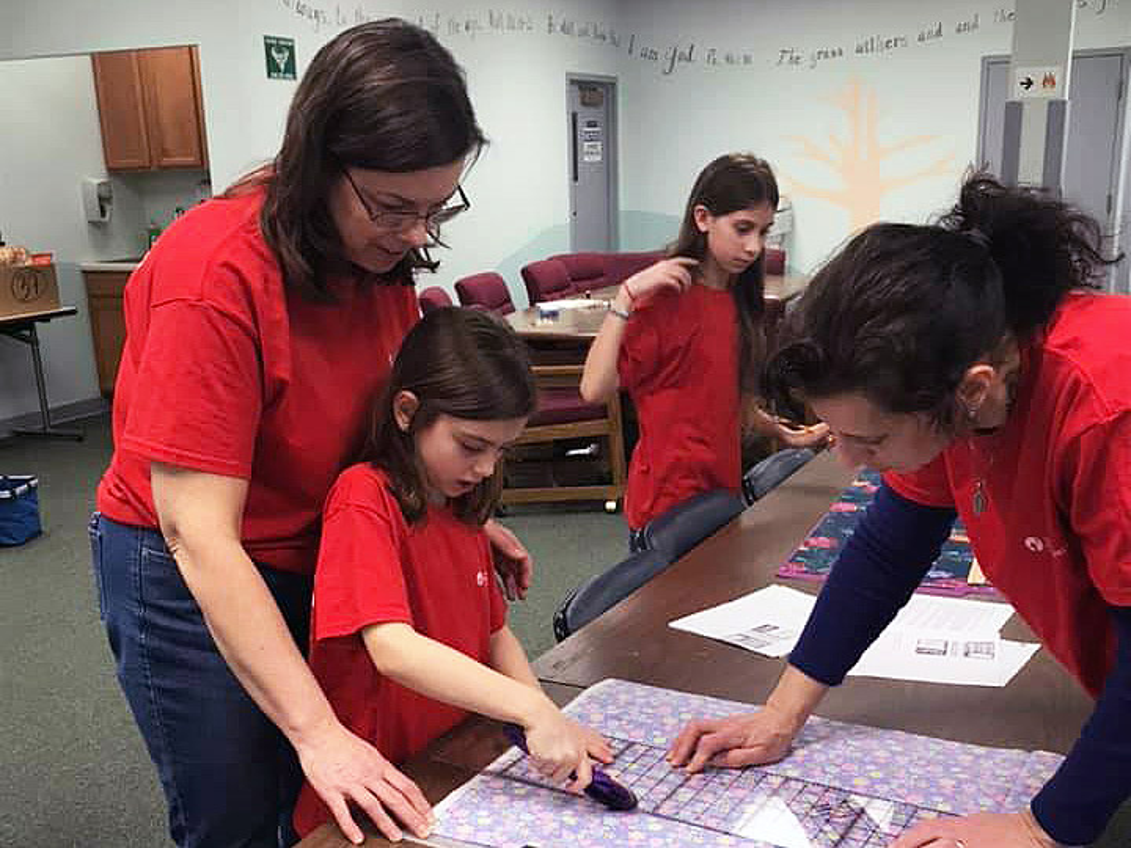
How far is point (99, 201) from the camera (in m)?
6.59
